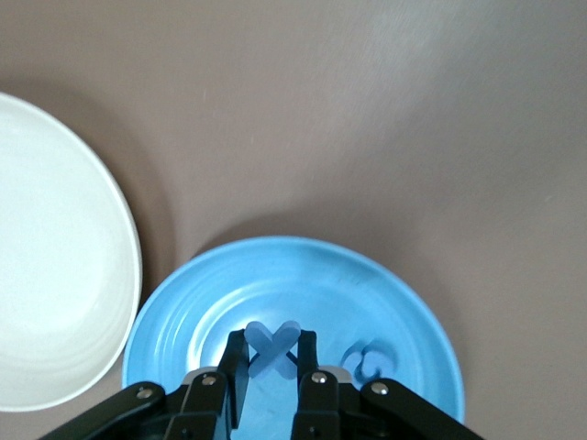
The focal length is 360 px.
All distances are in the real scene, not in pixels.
pixel [546, 392] → pixel [27, 18] length	388 millimetres.
pixel [202, 394] z-depth	109 millimetres.
nearest pick (pixel [62, 134], pixel [302, 335])	Pixel [302, 335].
